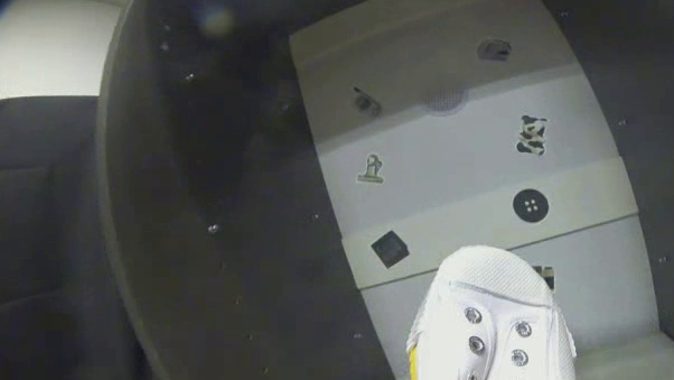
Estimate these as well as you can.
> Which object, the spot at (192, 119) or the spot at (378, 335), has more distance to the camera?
the spot at (378, 335)
